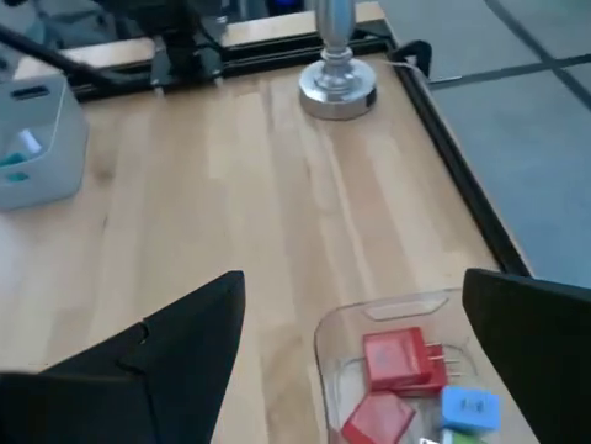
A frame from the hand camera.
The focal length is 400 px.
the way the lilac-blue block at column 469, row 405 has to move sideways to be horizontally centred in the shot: left.
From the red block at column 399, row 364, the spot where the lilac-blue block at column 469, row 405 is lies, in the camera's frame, 5 centimetres to the right, 3 centimetres down and 3 centimetres back.
